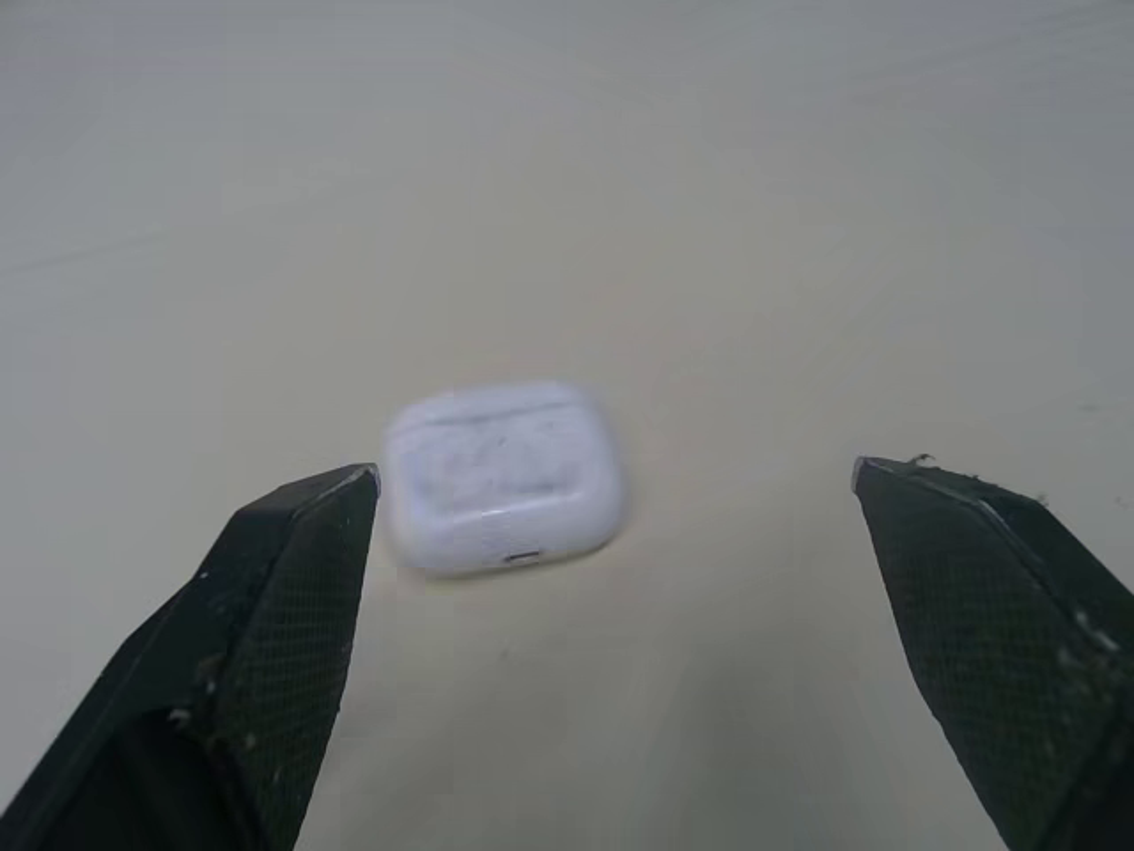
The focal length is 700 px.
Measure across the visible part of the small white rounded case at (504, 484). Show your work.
Physical span ≈ 4.2 cm
Endpoints: (487, 386), (518, 565)
Span in the image = √((518 - 487)² + (565 - 386)²) = 182 px
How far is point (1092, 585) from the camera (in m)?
0.063
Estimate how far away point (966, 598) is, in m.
0.073
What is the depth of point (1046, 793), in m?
0.062
